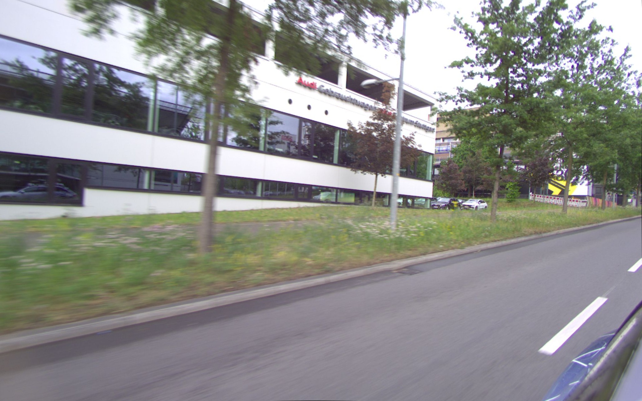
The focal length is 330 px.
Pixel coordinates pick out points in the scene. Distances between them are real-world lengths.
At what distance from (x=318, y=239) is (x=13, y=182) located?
33.3m

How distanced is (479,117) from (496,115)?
659mm

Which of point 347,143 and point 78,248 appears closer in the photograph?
point 78,248

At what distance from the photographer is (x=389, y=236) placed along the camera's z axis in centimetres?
922

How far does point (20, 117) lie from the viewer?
1228cm

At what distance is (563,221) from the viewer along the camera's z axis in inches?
686

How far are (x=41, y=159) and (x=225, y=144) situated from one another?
7623mm

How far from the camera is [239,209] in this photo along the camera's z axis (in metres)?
18.1

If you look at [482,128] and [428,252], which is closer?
[428,252]

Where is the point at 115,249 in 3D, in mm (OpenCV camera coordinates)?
(-3141, 790, 5182)

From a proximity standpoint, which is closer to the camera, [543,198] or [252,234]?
[252,234]

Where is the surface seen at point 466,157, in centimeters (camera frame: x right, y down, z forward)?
(2362, -590, 5239)

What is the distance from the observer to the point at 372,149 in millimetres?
19664

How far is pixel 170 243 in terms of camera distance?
5.64 metres

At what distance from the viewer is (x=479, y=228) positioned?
39.4 feet

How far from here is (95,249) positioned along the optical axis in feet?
17.2

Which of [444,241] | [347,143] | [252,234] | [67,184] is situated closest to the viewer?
[252,234]

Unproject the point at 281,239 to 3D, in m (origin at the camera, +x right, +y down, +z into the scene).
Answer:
(-0.80, 0.94, 7.55)

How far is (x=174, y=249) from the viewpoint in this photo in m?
5.93

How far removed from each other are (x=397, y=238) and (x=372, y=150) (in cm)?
1176

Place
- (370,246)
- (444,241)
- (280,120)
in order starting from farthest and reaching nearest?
(444,241) > (370,246) > (280,120)

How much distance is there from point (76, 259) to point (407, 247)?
272 inches

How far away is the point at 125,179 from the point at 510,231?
102ft
